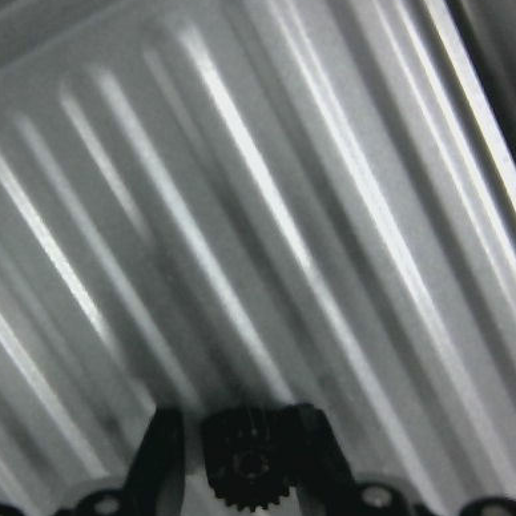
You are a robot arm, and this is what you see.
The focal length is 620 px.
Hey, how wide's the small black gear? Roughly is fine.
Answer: 2 cm.
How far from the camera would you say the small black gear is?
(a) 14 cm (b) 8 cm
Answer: (a) 14 cm
